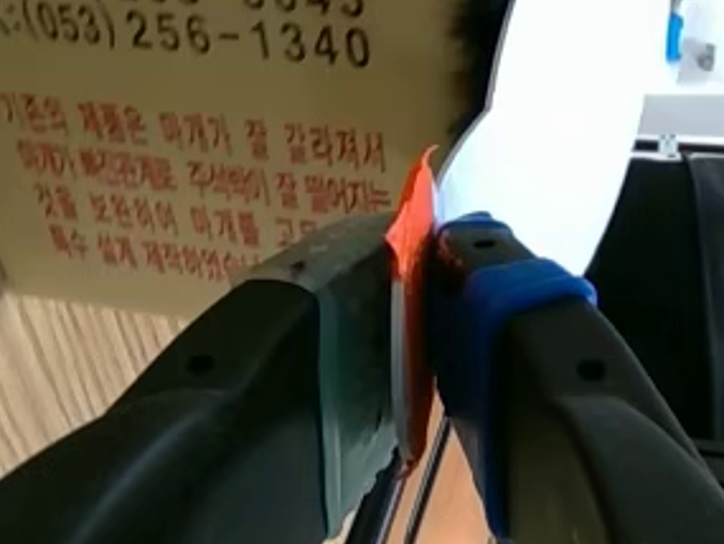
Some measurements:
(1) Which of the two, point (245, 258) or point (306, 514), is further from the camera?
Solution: point (245, 258)
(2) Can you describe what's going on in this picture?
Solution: Two dark gripper fingers, one with a blue band around it, are closed around something thin and orange-red. Behind them is a tan surface printed with Korean text and a phone number, resting on something with a wood-grain look. A bright white rounded shape and some black items fill the right side.
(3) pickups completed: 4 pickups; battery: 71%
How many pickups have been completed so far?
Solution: 4 pickups
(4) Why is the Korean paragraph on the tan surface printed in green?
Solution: The Korean paragraph is actually printed in red, not green.
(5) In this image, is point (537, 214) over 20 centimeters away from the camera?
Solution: nope
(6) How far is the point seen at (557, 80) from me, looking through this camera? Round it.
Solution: 15 centimeters
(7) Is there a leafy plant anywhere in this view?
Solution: No, there is no leafy plant in view.
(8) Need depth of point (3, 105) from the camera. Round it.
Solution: 18 centimeters
